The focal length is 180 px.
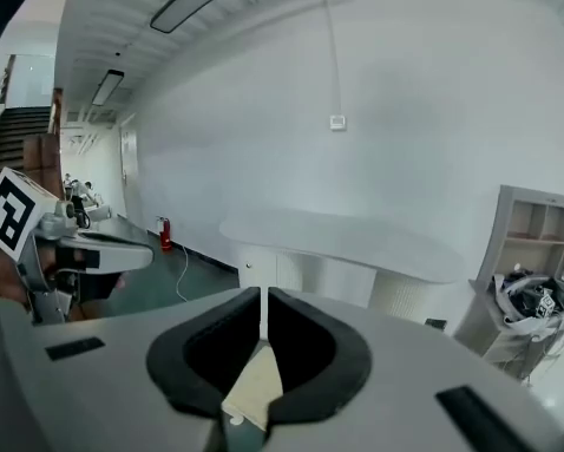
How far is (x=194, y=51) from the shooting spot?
107.5 cm

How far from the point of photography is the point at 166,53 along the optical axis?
115.8 centimetres

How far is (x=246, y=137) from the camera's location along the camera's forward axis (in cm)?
114.0

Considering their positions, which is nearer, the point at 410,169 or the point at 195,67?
the point at 410,169

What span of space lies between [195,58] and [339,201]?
70.96 inches

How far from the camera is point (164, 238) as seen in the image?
1.951m

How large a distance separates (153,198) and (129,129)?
1370 millimetres

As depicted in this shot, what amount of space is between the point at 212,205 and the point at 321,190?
95.7cm

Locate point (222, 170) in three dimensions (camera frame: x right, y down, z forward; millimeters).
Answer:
(-477, -439, 1326)

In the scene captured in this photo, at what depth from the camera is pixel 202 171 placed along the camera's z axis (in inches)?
56.33

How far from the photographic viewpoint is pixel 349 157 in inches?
35.57

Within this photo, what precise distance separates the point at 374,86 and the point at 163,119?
2036mm

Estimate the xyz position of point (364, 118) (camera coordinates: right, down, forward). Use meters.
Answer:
(0.447, -0.547, 0.799)

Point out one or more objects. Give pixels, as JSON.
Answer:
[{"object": "table", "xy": [333, 231]}]

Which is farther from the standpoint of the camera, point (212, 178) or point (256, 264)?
point (212, 178)

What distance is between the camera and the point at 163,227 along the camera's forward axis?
6.306 feet

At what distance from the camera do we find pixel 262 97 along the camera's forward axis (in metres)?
0.991

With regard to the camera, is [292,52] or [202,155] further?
[202,155]
